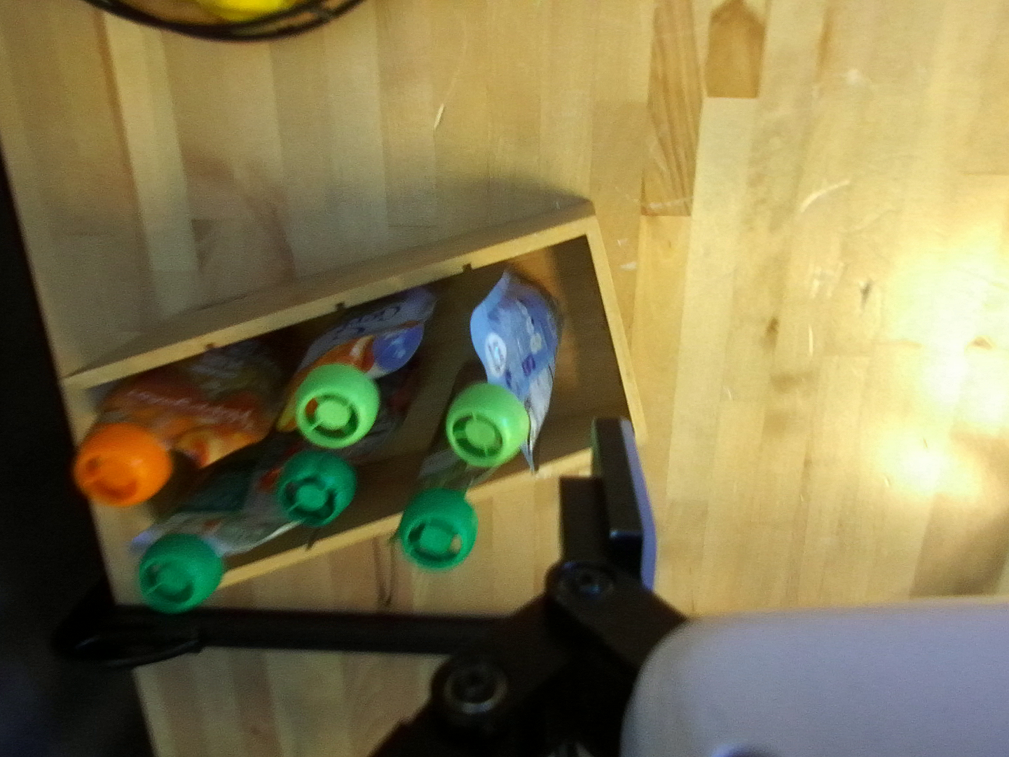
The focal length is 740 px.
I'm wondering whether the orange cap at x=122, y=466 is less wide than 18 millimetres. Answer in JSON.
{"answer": false}

